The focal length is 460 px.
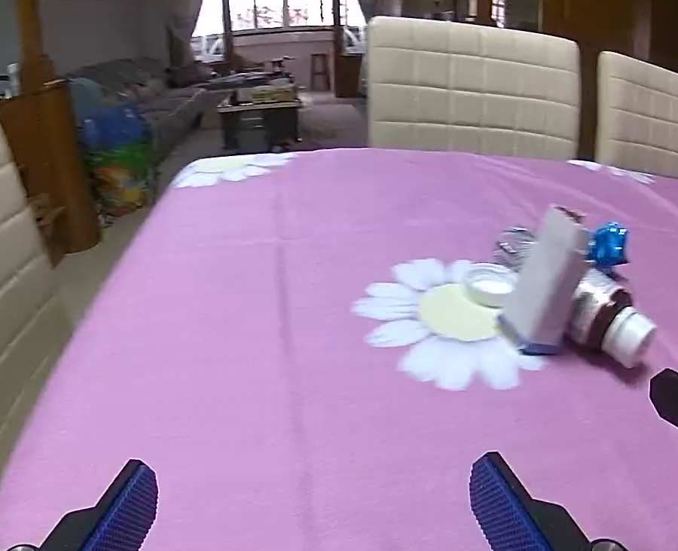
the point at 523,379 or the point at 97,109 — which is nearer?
the point at 523,379

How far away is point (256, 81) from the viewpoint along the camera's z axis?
423.8 cm

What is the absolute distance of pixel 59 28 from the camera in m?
2.991

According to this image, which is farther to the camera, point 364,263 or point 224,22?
point 224,22

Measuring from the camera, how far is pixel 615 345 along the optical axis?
0.756 feet

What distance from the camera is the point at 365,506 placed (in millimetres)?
173

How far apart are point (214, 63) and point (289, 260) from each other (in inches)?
226.72

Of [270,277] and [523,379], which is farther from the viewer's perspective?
[270,277]

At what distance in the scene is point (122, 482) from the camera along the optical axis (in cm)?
9.0

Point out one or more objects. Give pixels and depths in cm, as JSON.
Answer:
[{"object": "white cap", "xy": [631, 338], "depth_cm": 22.2}, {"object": "small white lid", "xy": [491, 283], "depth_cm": 31.0}, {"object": "crumpled blue wrapper", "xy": [609, 243], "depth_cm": 31.6}, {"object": "open white carton box", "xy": [548, 292], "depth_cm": 23.6}]

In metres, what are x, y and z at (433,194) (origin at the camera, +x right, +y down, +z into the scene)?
(0.099, -0.086, 0.477)

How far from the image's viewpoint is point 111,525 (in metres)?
0.077

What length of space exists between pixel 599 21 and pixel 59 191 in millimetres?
2612

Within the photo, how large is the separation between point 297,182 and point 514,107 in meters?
0.480

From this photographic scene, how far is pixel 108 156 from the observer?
226.4 centimetres

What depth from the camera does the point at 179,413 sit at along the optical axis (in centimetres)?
21.7

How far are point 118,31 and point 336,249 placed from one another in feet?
16.816

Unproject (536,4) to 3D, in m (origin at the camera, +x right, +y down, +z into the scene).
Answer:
(0.903, -1.269, 1.727)
